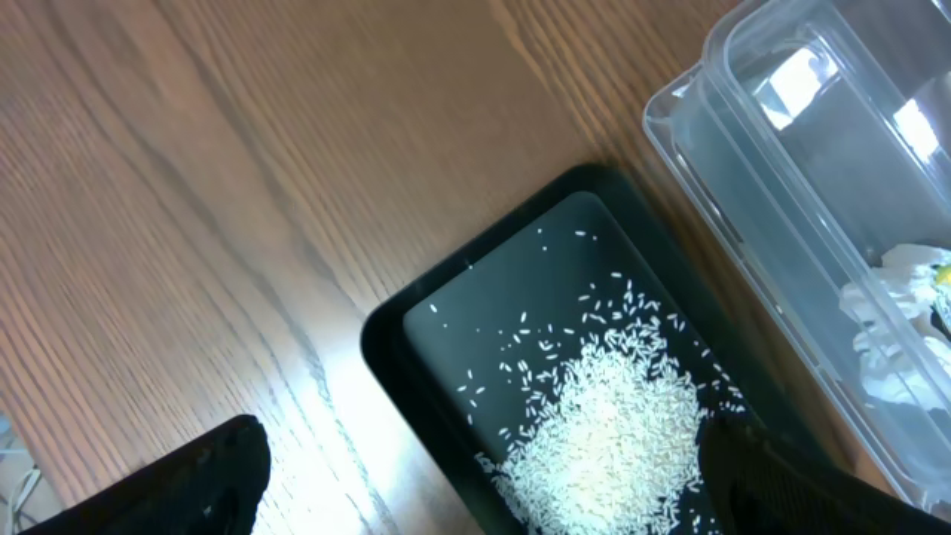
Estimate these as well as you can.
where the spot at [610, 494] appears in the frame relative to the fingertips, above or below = below
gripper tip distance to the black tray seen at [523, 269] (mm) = 231
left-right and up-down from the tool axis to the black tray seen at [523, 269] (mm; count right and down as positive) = (30, 70)
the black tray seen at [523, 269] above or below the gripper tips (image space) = above
